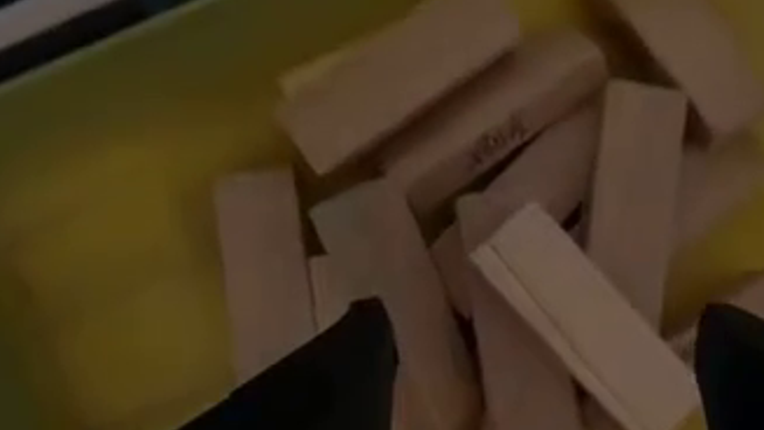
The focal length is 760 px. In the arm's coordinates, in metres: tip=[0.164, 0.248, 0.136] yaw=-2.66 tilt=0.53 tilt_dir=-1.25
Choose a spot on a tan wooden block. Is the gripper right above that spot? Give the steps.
Tan wooden block: pixel (365, 218)
Where the gripper would land: (489, 347)
Offset right in the image ≈ -0.036 m
Offset up in the image ≈ 0.036 m
Image right, in the arm's axes = (cos(yaw), sin(yaw)) = (cos(-2.66), sin(-2.66)) = (-0.886, -0.463)
Image up, in the arm's axes = (-sin(yaw), cos(yaw)) = (0.463, -0.886)
Move = offset right × image right + offset up × image up = -0.036 × (-0.886, -0.463) + 0.036 × (0.463, -0.886) = (0.049, -0.015) m
New position = tip + move = (0.164, 0.248) + (0.049, -0.015) = (0.213, 0.233) m
Distance to move = √(0.049² + (-0.015)²) = 0.051 m
Lined up (within 0.02 m)? 0.051 ≥ 0.02, so no
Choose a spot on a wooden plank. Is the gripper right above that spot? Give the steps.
Wooden plank: pixel (260, 237)
Where the gripper would land: (489, 347)
Offset right in the image ≈ -0.068 m
Offset up in the image ≈ 0.032 m
Image right, in the arm's axes = (cos(yaw), sin(yaw)) = (cos(-2.66), sin(-2.66)) = (-0.886, -0.463)
Image up, in the arm's axes = (-sin(yaw), cos(yaw)) = (0.463, -0.886)
Move = offset right × image right + offset up × image up = -0.068 × (-0.886, -0.463) + 0.032 × (0.463, -0.886) = (0.075, 0.003) m
New position = tip + move = (0.164, 0.248) + (0.075, 0.003) = (0.239, 0.251) m
Distance to move = √(0.075² + 0.003²) = 0.075 m
Lined up (within 0.02 m)? 0.075 ≥ 0.02, so no
